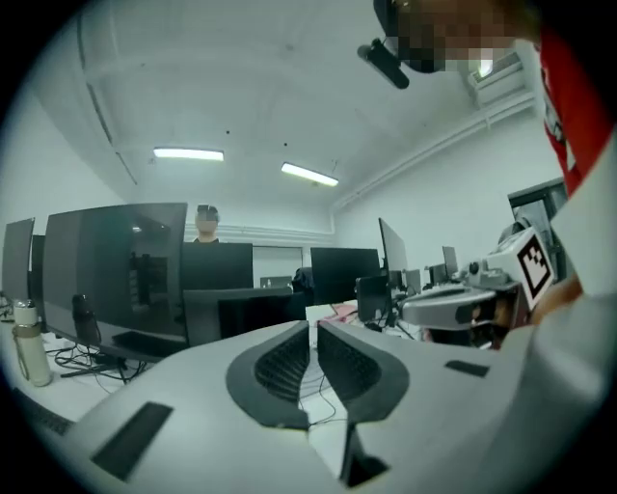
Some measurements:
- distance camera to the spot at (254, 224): 10.1 feet
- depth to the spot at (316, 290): 2.8 feet
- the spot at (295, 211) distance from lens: 11.9 feet
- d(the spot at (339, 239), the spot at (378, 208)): 4.2 feet
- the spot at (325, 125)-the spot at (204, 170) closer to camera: The spot at (325, 125)
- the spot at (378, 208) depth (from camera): 9.1 feet
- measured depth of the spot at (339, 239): 12.3 feet
